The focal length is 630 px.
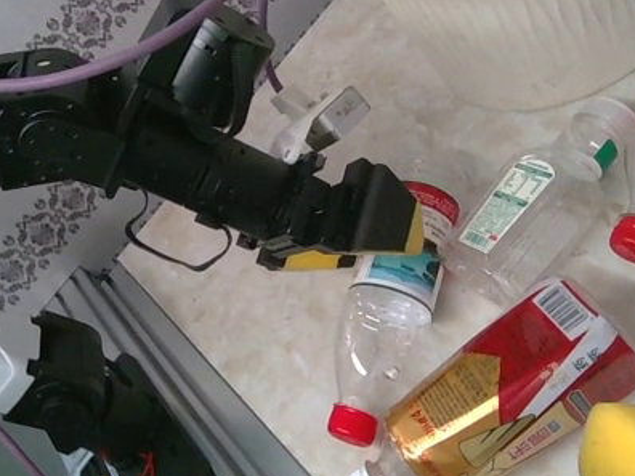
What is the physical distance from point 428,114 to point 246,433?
1.098ft

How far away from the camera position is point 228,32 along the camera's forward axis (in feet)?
1.118

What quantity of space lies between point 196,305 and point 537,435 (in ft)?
1.233

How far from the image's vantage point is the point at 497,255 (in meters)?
0.418

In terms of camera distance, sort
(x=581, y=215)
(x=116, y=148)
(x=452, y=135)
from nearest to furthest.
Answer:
1. (x=116, y=148)
2. (x=581, y=215)
3. (x=452, y=135)

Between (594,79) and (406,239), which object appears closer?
(406,239)

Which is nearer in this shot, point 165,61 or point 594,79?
point 165,61

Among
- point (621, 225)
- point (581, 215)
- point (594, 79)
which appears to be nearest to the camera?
point (621, 225)

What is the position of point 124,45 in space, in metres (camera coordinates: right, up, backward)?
(-0.242, 0.241, -0.761)

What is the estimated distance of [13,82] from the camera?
308mm

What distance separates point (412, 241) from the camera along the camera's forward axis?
41.8cm

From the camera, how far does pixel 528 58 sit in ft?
1.588

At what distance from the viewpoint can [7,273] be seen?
77.3cm

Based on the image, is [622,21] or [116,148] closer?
[116,148]

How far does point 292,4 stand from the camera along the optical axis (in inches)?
34.62

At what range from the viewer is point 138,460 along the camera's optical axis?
21.79 inches

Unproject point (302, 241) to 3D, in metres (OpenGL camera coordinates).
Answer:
(-0.010, -0.001, -0.392)

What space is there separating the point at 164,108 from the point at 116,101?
0.026 m

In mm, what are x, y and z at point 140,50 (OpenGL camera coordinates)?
(-93, 99, -319)

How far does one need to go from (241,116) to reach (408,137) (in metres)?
0.266

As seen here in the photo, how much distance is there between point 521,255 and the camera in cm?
42.9

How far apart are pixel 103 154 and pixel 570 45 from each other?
0.347 meters

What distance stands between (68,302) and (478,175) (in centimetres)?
54.1
